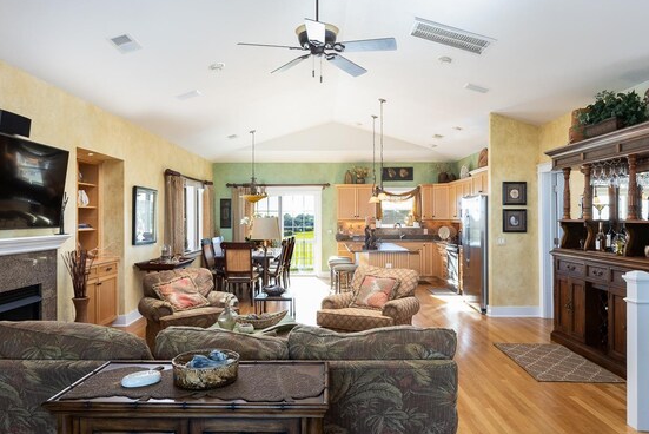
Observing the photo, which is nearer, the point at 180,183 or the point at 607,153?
the point at 607,153

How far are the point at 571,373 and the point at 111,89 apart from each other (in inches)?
217

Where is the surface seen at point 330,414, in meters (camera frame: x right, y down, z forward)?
(0.03, 0.93, 2.14)

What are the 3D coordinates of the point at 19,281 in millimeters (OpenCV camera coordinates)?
(-2664, 561, 3938)

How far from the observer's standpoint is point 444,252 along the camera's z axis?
9.72 m

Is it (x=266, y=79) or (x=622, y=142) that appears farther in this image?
(x=266, y=79)

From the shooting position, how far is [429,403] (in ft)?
7.02

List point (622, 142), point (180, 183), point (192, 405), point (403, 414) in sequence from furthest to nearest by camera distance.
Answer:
point (180, 183) → point (622, 142) → point (403, 414) → point (192, 405)

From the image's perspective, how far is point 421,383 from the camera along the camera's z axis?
213 cm

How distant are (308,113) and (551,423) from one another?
662 centimetres

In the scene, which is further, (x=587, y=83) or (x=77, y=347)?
(x=587, y=83)

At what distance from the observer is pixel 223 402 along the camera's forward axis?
168 cm

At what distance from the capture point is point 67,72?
14.1 feet

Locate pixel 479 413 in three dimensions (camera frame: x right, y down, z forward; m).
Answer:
(1.17, 1.47, 3.43)

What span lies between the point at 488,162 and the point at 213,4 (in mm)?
5034

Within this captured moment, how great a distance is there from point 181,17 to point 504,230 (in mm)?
5217

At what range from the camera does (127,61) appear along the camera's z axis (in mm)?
4433

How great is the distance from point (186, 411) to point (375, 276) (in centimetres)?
357

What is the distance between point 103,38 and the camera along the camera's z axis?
3.84 meters

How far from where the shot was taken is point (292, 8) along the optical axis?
13.7 ft

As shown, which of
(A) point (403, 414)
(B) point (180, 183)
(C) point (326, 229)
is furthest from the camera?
(C) point (326, 229)

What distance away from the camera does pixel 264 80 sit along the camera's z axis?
607 cm

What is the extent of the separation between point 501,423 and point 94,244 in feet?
17.6
